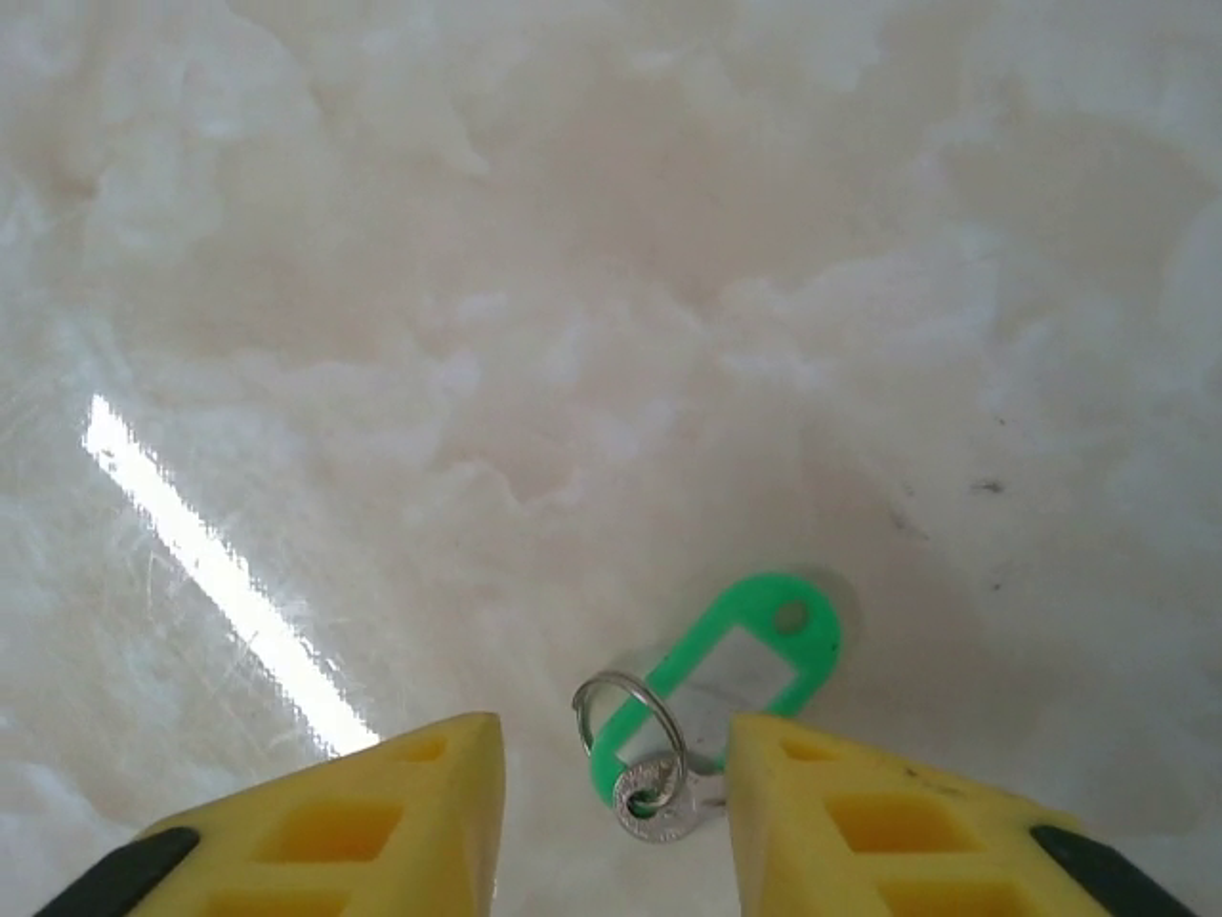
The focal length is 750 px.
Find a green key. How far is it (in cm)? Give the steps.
Position in the image: (741, 660)
Edge pixels: (594, 785), (840, 625)
Size in pixels = √((840 - 594)² + (785 - 625)²) = 293 px
True size ≈ 4.7 cm
Distance = focal length · true size / size in pixels = 750 · 4.7 / 293 = 12.0 cm
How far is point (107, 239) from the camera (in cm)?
14.1
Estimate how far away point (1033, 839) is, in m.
0.061
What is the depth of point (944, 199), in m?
0.117
